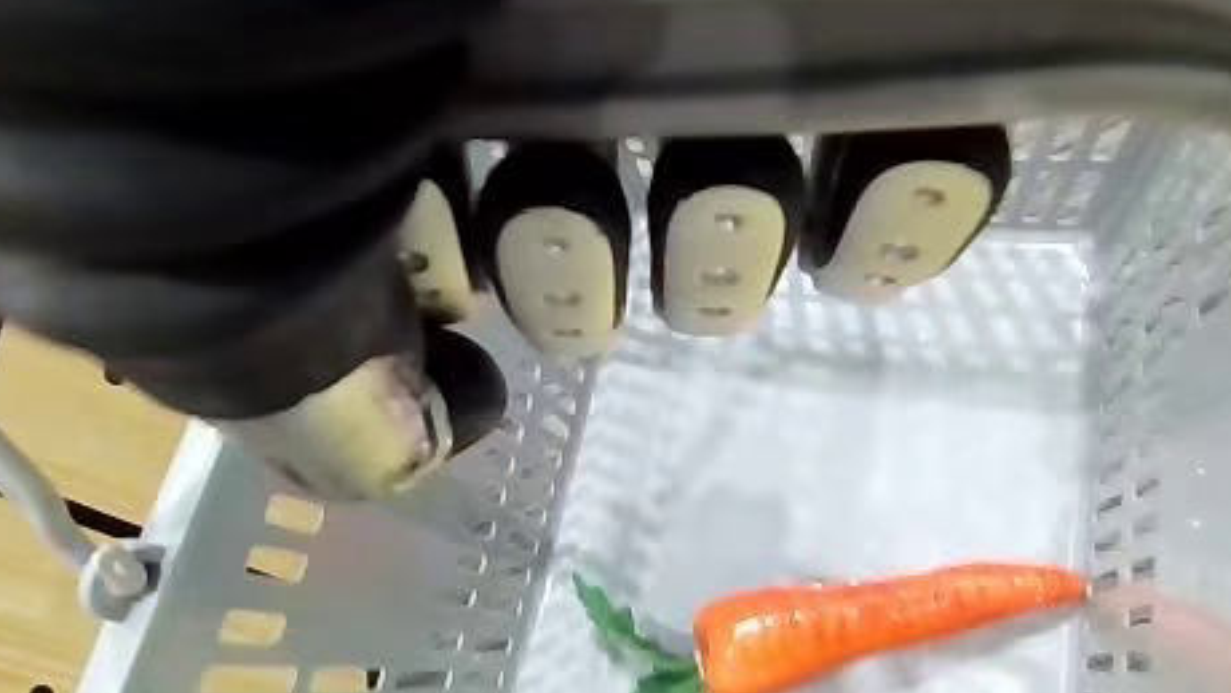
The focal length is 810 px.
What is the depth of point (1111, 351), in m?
0.27
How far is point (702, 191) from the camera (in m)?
0.09
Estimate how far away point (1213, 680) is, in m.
0.17
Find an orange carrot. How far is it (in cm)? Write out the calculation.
Position in the image: (766, 638)
Edge pixels: (699, 662), (1019, 564)
Span in pixels = √((1019 - 699)² + (662 - 564)²) = 335 px
Real span ≈ 11.1 cm
Depth = focal length × real span / span in pixels = 810 × 11.1 / 335 = 26.8 cm
